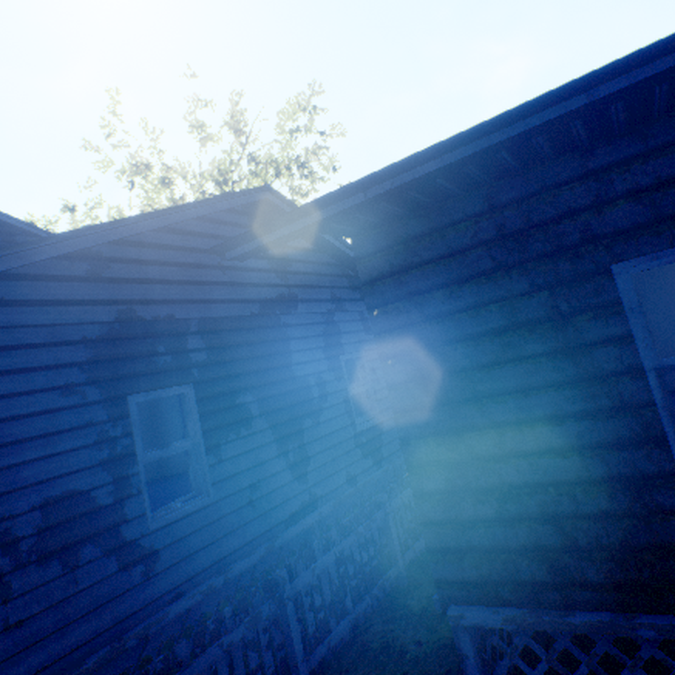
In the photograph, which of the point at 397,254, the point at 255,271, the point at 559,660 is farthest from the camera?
the point at 255,271

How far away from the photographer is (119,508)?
19.1ft

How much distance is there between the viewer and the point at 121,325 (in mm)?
6284

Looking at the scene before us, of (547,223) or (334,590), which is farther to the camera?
(334,590)

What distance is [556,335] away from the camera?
392 centimetres

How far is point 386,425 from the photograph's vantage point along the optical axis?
37.4 feet

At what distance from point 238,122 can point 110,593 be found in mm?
27846

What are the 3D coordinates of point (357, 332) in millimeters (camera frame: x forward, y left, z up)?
(11255, -454, 151)

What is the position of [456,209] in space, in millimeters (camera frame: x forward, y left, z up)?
(4253, -1043, 1137)

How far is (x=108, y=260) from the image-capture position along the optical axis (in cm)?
632

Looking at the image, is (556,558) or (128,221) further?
(128,221)

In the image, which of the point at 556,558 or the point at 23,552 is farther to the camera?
the point at 23,552

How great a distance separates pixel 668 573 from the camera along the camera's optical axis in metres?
3.69

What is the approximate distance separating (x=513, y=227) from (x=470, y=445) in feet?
6.18

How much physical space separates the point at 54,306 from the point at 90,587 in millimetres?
3024

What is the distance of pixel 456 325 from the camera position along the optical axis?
14.2 feet

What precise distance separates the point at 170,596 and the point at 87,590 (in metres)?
1.08

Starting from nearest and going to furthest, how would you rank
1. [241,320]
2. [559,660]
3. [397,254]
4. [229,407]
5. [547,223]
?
[547,223] < [397,254] < [559,660] < [229,407] < [241,320]

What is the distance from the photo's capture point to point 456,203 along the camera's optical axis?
4.25 m

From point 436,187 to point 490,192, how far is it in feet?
1.84

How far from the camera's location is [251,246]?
392 cm

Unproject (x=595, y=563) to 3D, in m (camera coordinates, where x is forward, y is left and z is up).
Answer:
(3.94, -1.95, -1.68)

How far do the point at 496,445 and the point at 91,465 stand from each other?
4.33 m
